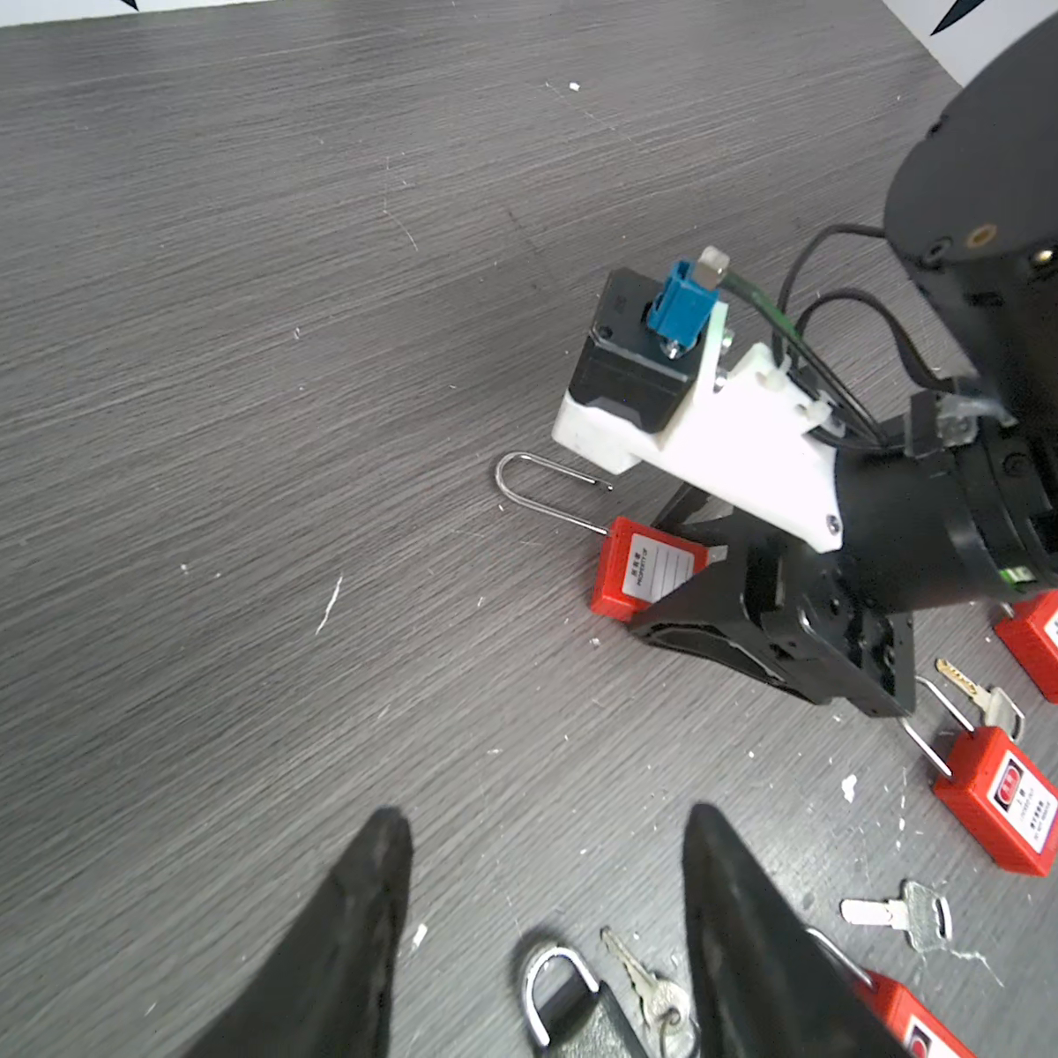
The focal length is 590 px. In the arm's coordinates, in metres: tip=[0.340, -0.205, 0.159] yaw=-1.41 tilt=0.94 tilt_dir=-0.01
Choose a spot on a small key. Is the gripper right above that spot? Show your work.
Small key: at (1003, 714)
Going straight down, the gripper lands at: (445, 827)
Error right in the image: about 0.281 m
Error up in the image: about 0.046 m
Image right, in the arm's axes = (cos(yaw), sin(yaw)) = (cos(-1.41), sin(-1.41)) = (0.160, -0.987)
Image up, in the arm's axes = (-sin(yaw), cos(yaw)) = (0.987, 0.160)
Move = error right * image right + error up * image up = 0.281 * (0.160, -0.987) + 0.046 * (0.987, 0.160) = (0.090, -0.270) m
Target = tip + move = (0.340, -0.205) + (0.090, -0.270) = (0.430, -0.475) m
Length of the move = sqrt(0.090^2 + (-0.270)^2) = 0.285 m
Lined up (within 0.02 m)? 0.285 >= 0.02, so no
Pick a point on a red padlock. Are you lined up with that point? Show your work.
Red padlock: at (1003, 799)
Going straight down, the gripper lands at: (445, 827)
Error right in the image: about 0.244 m
Error up in the image: about 0.008 m
Image right, in the arm's axes = (cos(yaw), sin(yaw)) = (cos(-1.41), sin(-1.41)) = (0.160, -0.987)
Image up, in the arm's axes = (-sin(yaw), cos(yaw)) = (0.987, 0.160)
Move = error right * image right + error up * image up = 0.244 * (0.160, -0.987) + 0.008 * (0.987, 0.160) = (0.047, -0.240) m
Target = tip + move = (0.340, -0.205) + (0.047, -0.240) = (0.387, -0.445) m
Length of the move = sqrt(0.047^2 + (-0.240)^2) = 0.245 m
Lined up (within 0.02 m)? 0.245 >= 0.02, so no
